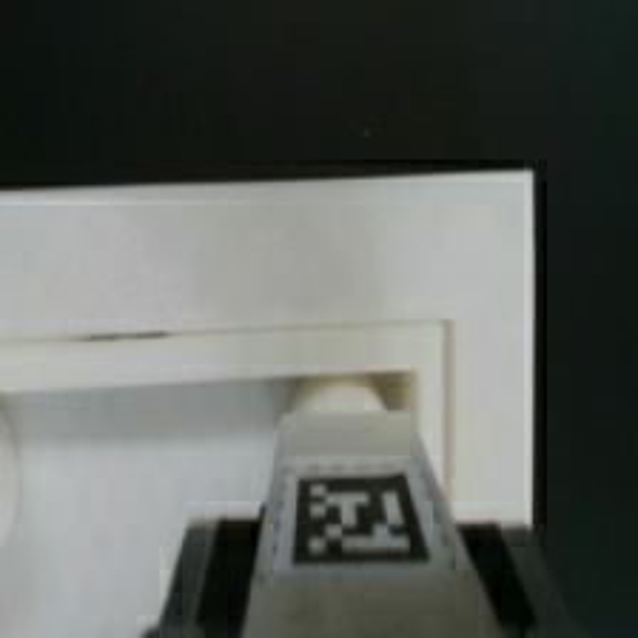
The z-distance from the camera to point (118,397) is 139 mm.
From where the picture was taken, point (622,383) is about 146 mm away.
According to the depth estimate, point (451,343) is 115 mm from the camera.
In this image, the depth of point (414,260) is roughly 113 mm.
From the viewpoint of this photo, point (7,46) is 133 mm away.
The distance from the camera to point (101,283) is 112 mm.
